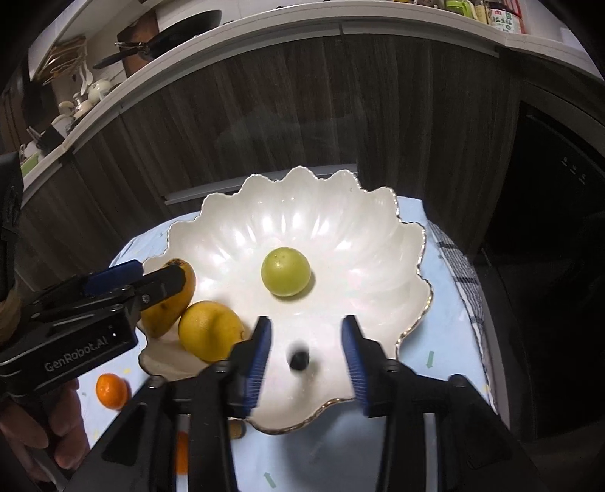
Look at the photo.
(1) Quick one: depth of the yellow lemon at (210, 329)? Don't use digits.
Solution: seven inches
(2) What's the depth to the green round fruit at (286, 271)? Don't use digits.
Solution: eight inches
(3) What's the distance to the checked towel at (465, 280) from the camera position? Don't use digits.
Solution: eight inches
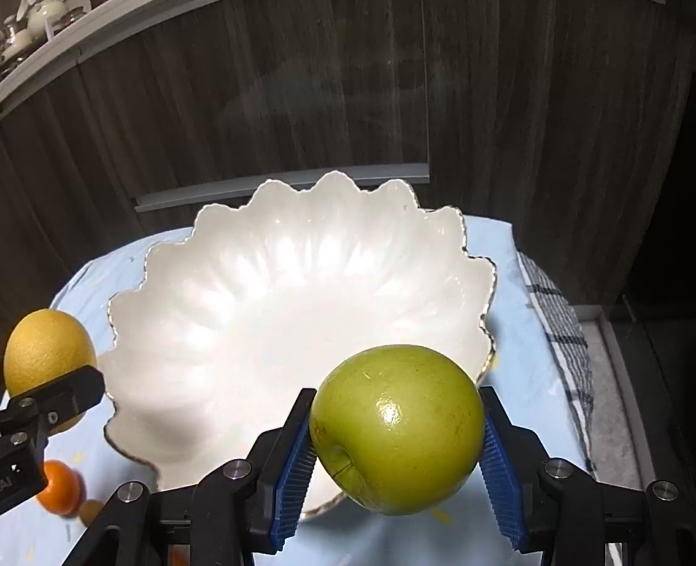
(4) Quick one: depth of the green apple at (398, 430)? Don't use digits.
Solution: three inches
(5) What's the depth to point (433, 275)? Don't use digits.
Solution: eleven inches
(6) What's the distance to point (200, 408) from the camera position? Don't use digits.
Solution: ten inches
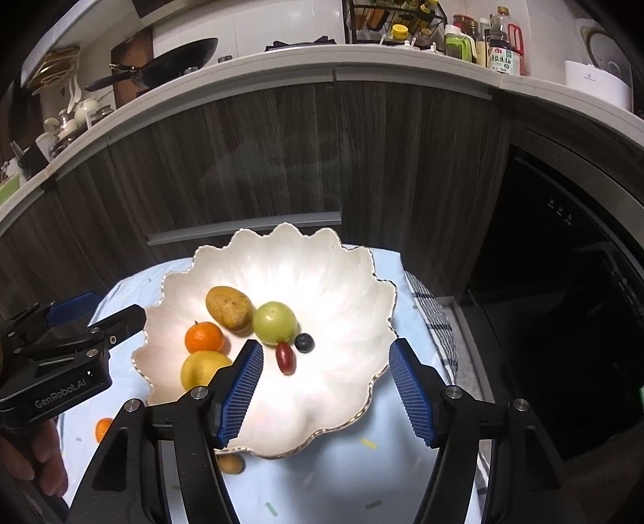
(7) Quick one: depth of the white scalloped ceramic bowl at (354, 282)? Don't use digits.
Solution: eleven inches
(8) What's the depth to point (179, 146)? Don't use digits.
Solution: seventeen inches
(9) What's the distance to point (427, 120) from the camera position? Don't use digits.
Solution: sixteen inches
